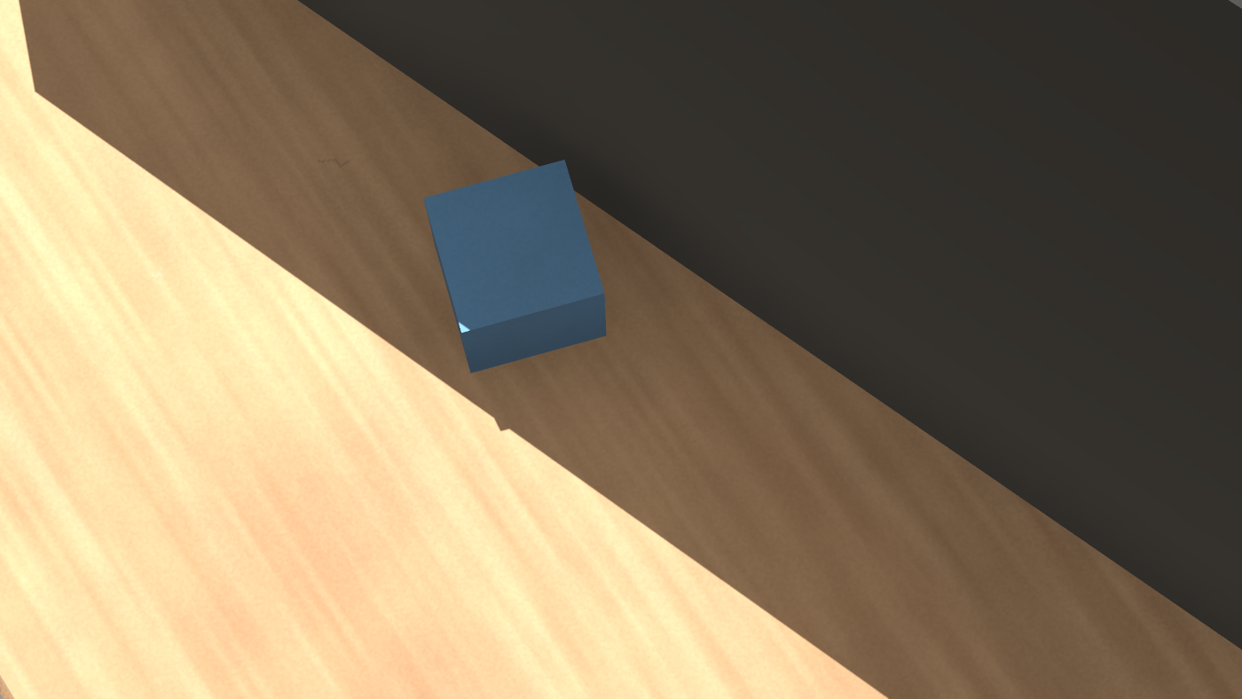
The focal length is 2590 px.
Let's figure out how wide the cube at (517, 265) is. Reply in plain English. I'd say 28 millimeters.
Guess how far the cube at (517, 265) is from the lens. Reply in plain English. That's 482 millimeters.
